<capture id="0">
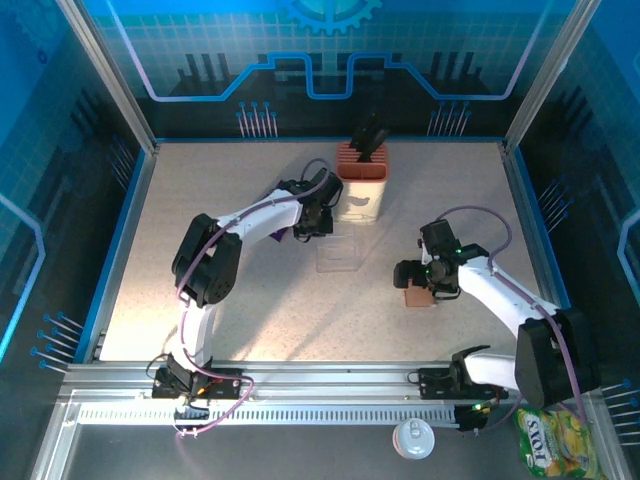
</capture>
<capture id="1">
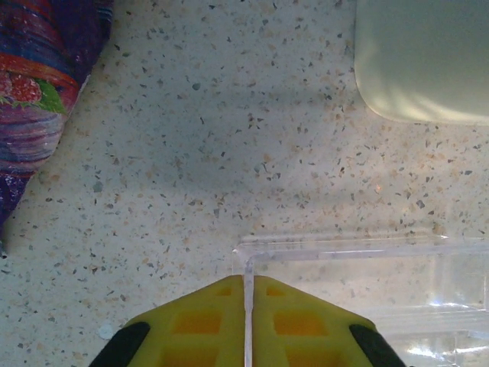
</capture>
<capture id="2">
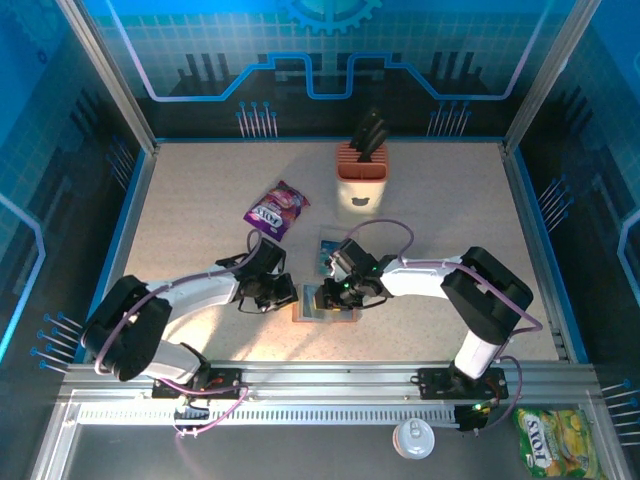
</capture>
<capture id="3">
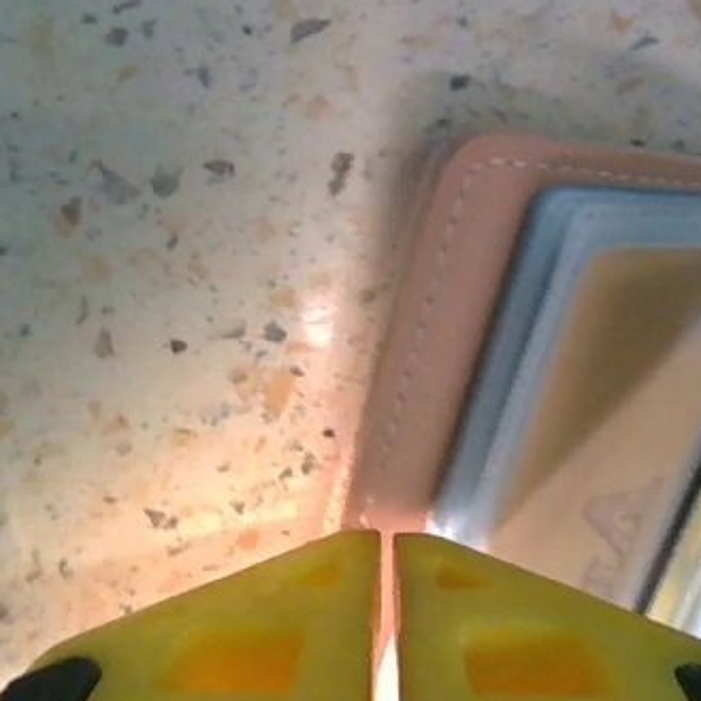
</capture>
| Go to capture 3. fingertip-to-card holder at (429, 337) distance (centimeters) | 3 |
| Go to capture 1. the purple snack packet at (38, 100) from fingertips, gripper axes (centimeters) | left: 8, then up: 5, then forward: 4 |
